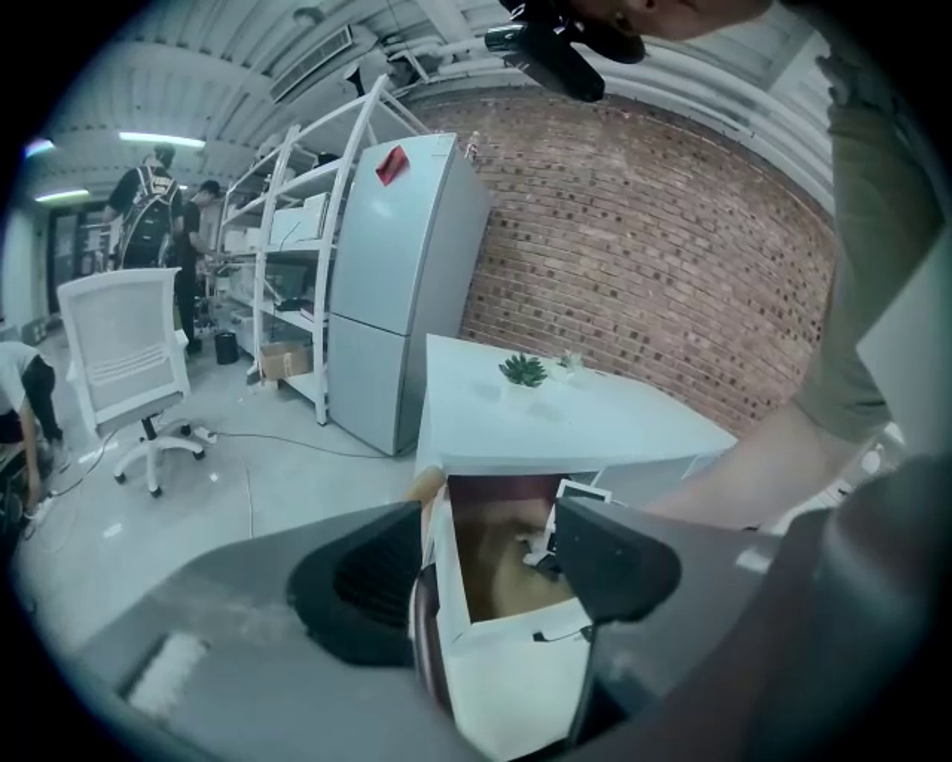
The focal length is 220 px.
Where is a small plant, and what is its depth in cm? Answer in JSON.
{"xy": [521, 371], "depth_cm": 32.7}
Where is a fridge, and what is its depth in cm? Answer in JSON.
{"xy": [394, 299], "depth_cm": 82.9}
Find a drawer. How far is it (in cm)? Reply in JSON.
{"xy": [499, 582], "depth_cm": 29.9}
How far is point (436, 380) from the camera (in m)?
0.39
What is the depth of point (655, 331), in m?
1.00
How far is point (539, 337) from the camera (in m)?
1.25
